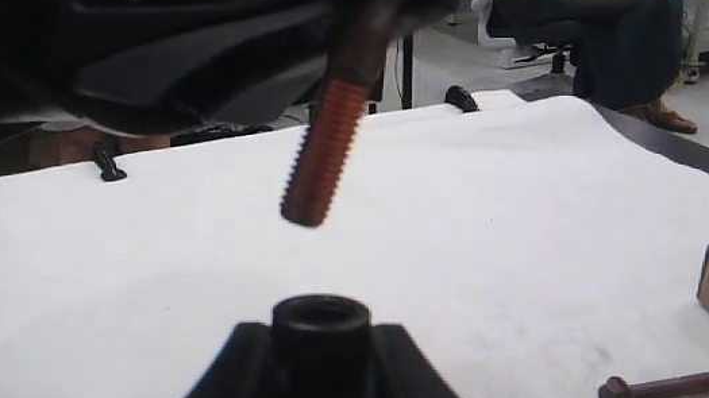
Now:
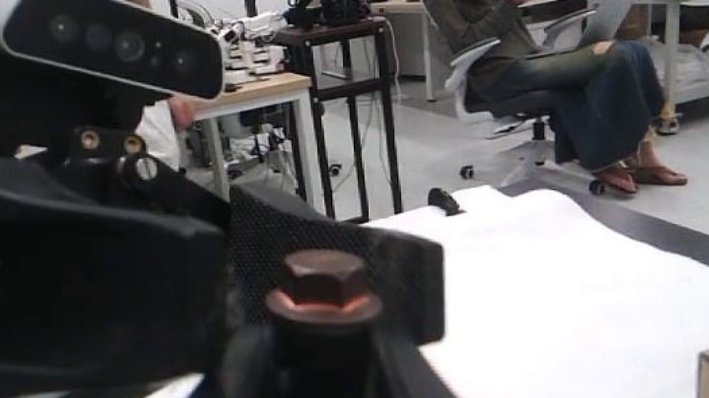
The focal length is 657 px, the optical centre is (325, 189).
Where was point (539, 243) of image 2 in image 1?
[555, 146]
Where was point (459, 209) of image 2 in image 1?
[476, 108]
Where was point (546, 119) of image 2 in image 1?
[567, 53]
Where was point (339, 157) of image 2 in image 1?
hidden
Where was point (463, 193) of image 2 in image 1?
[483, 94]
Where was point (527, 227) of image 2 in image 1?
[545, 130]
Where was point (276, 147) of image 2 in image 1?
hidden
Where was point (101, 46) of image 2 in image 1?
out of view
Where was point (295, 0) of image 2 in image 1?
out of view
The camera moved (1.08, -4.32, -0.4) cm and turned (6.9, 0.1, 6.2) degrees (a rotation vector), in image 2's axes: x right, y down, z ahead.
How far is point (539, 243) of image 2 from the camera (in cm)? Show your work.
In image 1: (555, 146)
Lens distortion: small
Without the rotation = (555, 146) rotated by (-6.9, -0.1, -6.2) degrees = (551, 201)
Shift in y = 201 - 243 = -42 px
Pixels from centre = 201 - 189 = 12 px
Depth = (focal length × move down - pixels from centre × move ahead) / shift = (657 × (-4.32) - 12 × (-0.4)) / (-42) = (-2838.24 - (-4.8)) / (-42) = -2833.44 / (-42) = 67.5 cm
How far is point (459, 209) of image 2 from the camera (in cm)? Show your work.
In image 1: (476, 108)
Lens distortion: small
Without the rotation = (476, 108) rotated by (-6.9, -0.1, -6.2) degrees = (468, 172)
Shift in y = 172 - 209 = -37 px
Pixels from centre = 172 - 189 = -17 px
Depth = (focal length × move down - pixels from centre × move ahead) / shift = (657 × (-4.32) - (-17) × (-0.4)) / (-37) = (-2838.24 - 6.8) / (-37) = -2845.04 / (-37) = 76.9 cm
